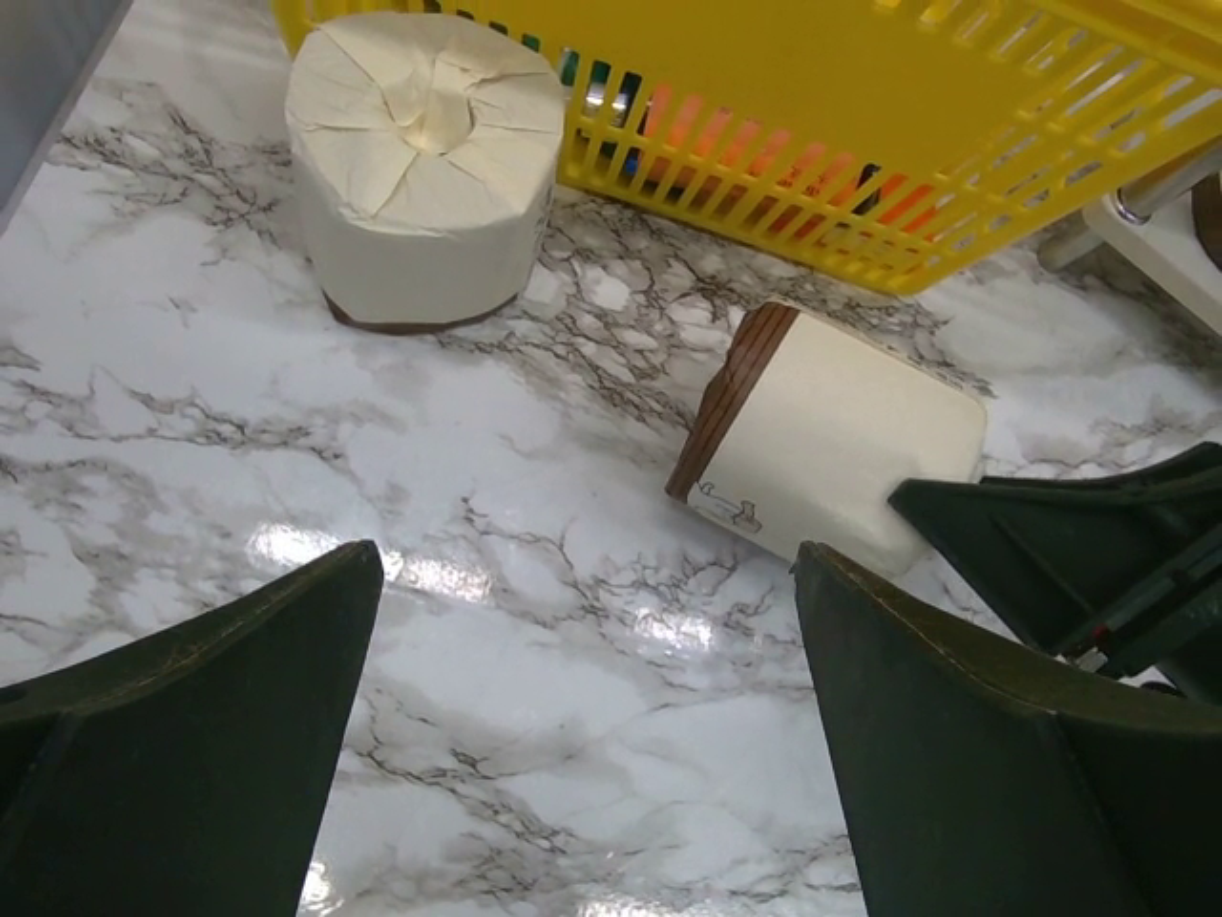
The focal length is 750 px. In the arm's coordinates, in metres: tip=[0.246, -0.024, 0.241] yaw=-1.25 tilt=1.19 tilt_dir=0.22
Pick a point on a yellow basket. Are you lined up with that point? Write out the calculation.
Yellow basket: at (993, 115)
Going straight down, the gripper lands at: (486, 645)
Error right in the picture ≈ 0.184 m
Error up in the picture ≈ 0.205 m
Picture right, in the arm's axes = (cos(yaw), sin(yaw)) = (cos(-1.25), sin(-1.25)) = (0.315, -0.949)
Picture up, in the arm's axes = (-sin(yaw), cos(yaw)) = (0.949, 0.315)
Move = error right × picture right + error up × picture up = 0.184 × (0.315, -0.949) + 0.205 × (0.949, 0.315) = (0.253, -0.110) m
Target = tip + move = (0.246, -0.024) + (0.253, -0.110) = (0.499, -0.134) m
Length of the move = √(0.253² + (-0.110)²) = 0.276 m
Lined up (within 0.02 m)? 0.276 ≥ 0.02, so no
